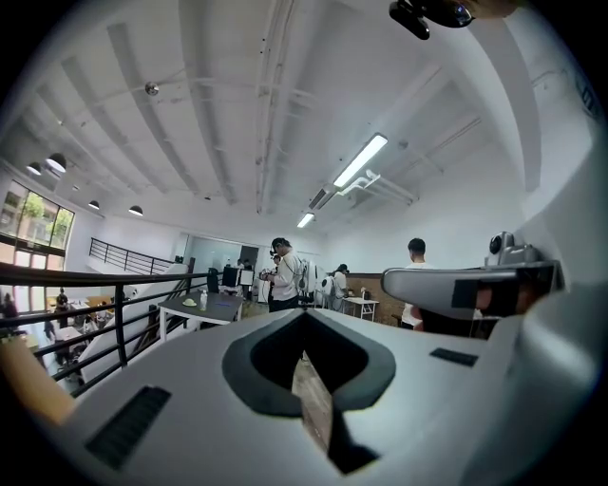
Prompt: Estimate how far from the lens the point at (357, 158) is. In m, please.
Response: Approximately 1.79m.

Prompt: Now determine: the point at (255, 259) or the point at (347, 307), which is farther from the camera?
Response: The point at (255, 259).

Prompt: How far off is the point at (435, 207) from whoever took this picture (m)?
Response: Approximately 1.96m.

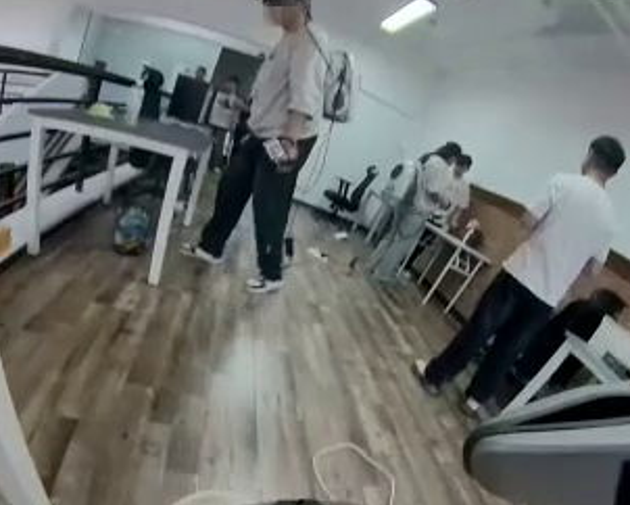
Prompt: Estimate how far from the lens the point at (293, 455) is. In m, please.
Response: Approximately 0.93m.

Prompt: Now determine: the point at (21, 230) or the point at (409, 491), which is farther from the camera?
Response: The point at (21, 230).

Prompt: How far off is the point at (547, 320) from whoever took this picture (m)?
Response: Approximately 1.54m.

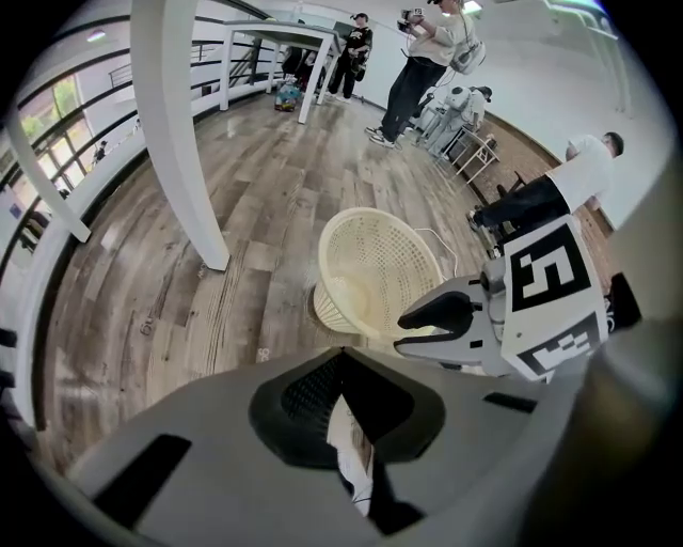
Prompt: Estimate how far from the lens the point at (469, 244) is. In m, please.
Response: Approximately 1.08m.

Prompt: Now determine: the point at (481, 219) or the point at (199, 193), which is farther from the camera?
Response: The point at (481, 219).

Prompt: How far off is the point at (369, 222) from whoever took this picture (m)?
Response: Approximately 0.34m.

